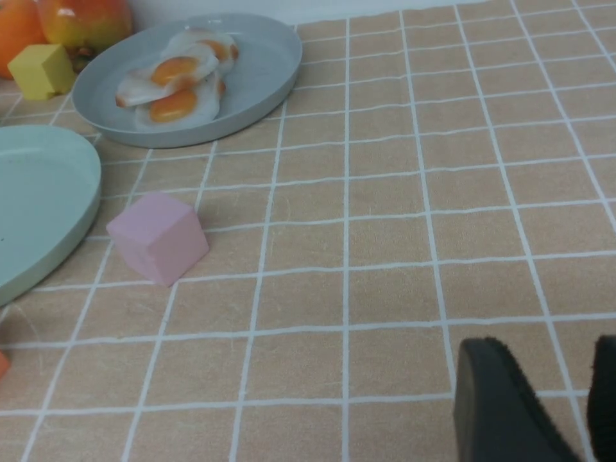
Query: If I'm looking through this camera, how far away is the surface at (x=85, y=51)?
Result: About 51.7 centimetres
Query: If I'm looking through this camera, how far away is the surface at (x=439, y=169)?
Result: About 36.5 centimetres
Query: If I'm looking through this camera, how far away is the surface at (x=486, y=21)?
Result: About 49.9 centimetres
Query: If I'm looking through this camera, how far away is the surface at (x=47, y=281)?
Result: About 34.3 centimetres
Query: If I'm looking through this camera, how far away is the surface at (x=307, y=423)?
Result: About 25.2 centimetres
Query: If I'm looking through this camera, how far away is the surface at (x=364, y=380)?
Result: About 26.3 centimetres
